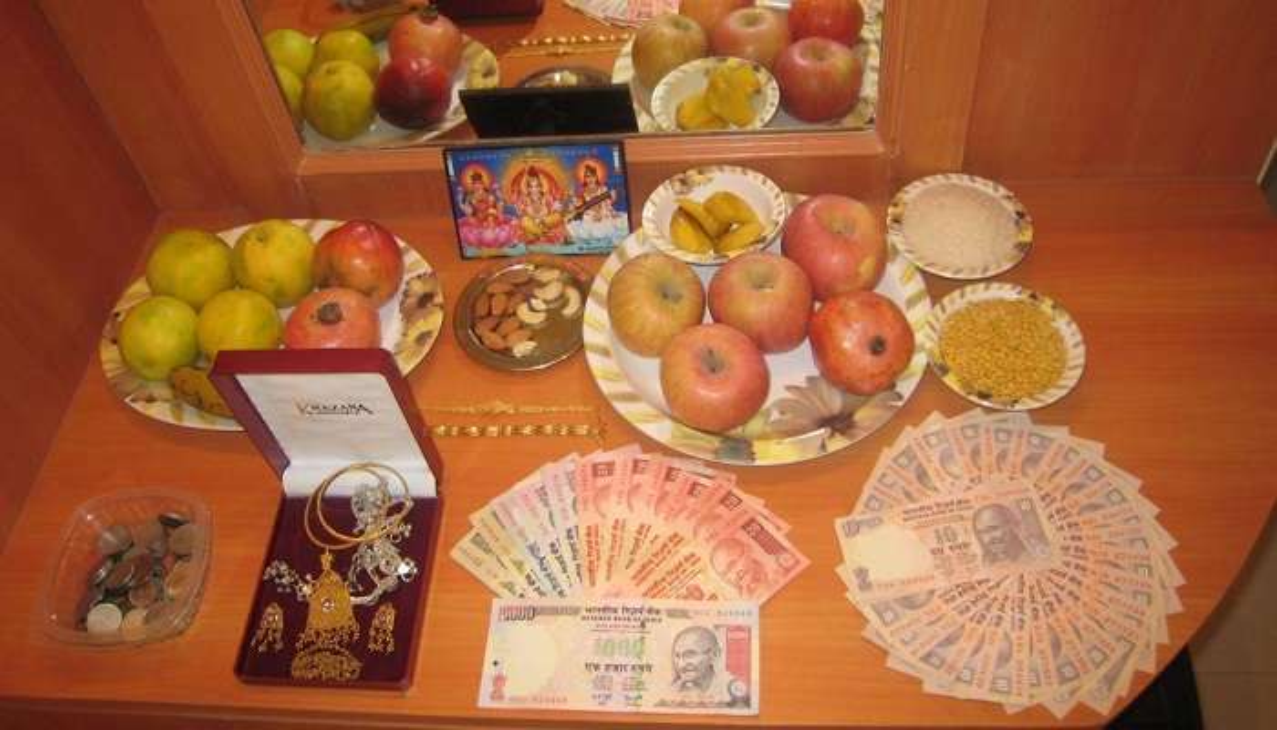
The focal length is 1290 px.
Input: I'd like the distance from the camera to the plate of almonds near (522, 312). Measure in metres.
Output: 0.986 metres
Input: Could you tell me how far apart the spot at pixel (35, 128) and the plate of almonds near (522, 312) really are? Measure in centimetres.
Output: 37.8 centimetres
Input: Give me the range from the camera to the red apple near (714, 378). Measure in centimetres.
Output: 87.2 centimetres
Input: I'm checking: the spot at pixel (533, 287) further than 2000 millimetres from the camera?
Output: nope
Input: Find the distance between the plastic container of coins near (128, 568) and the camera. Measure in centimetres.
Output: 87.5 centimetres
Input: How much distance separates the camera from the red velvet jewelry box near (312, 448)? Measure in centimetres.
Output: 88.7 centimetres
